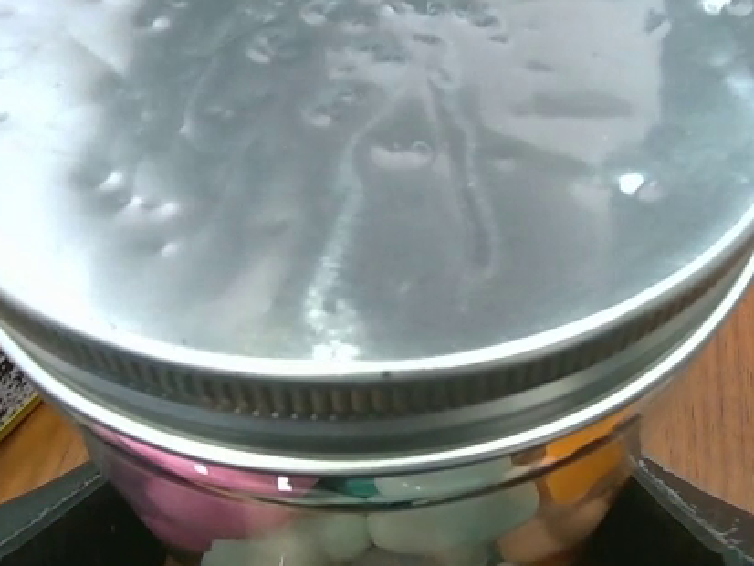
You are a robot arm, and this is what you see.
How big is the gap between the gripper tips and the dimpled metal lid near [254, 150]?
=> 9.9 centimetres
